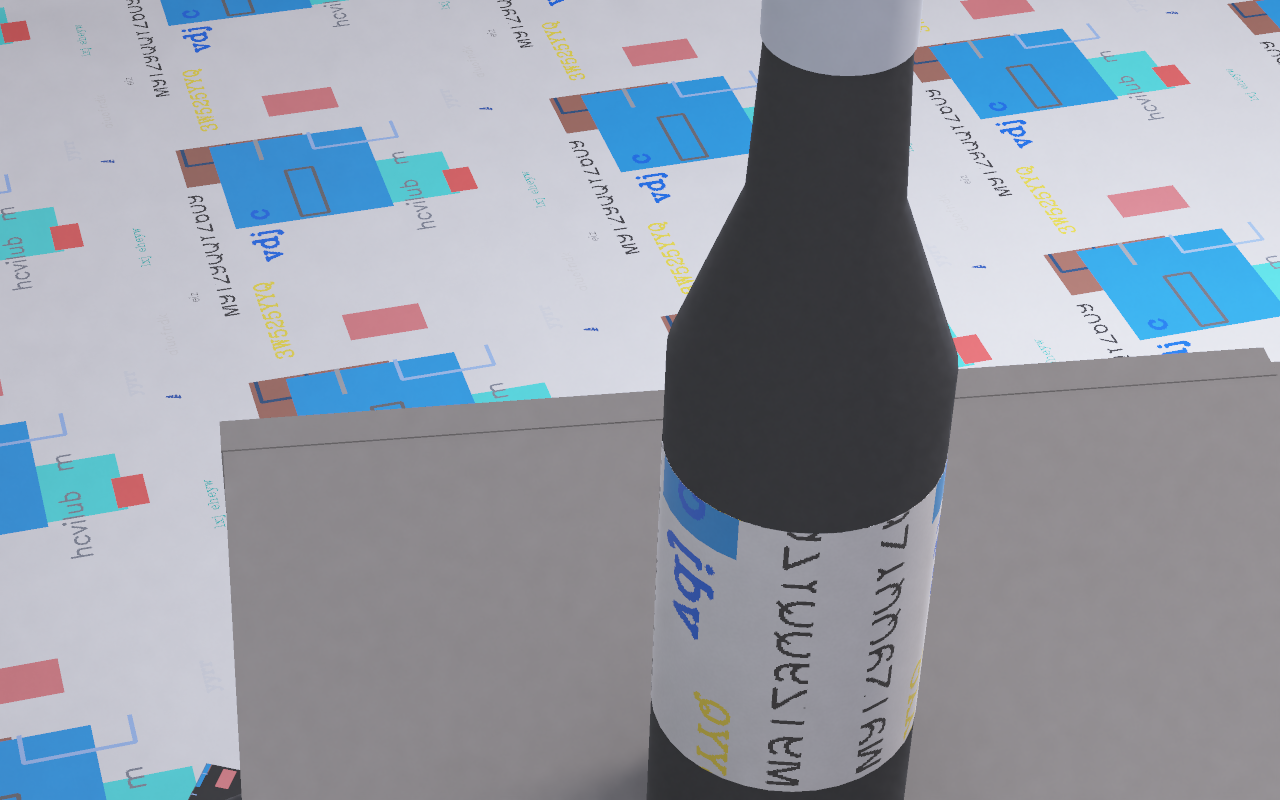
Prompt: Estimate depth: the point at x=1010, y=624.
Response: ~0.716 m

Prompt: Estimate depth: the point at x=209, y=780.
Response: ~1.390 m

Prompt: Estimate depth: the point at x=774, y=232.
Response: ~0.542 m

Prompt: Estimate depth: the point at x=875, y=222.
Response: ~0.539 m

